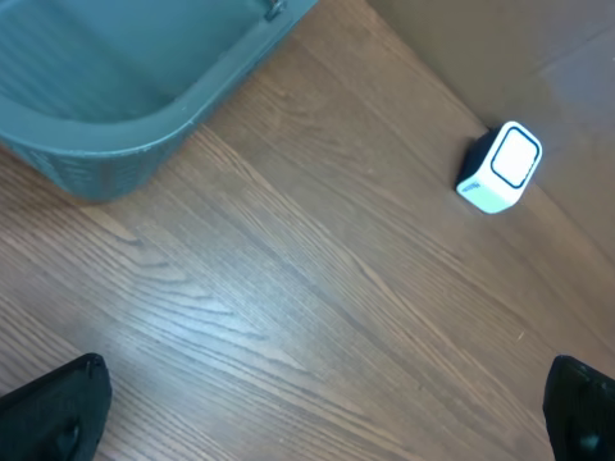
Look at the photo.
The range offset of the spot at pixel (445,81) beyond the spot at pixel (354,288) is 6 inches.
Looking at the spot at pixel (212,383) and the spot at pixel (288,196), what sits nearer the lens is the spot at pixel (212,383).
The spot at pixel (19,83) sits 18 inches from the camera.
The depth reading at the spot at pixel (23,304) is 16 inches.
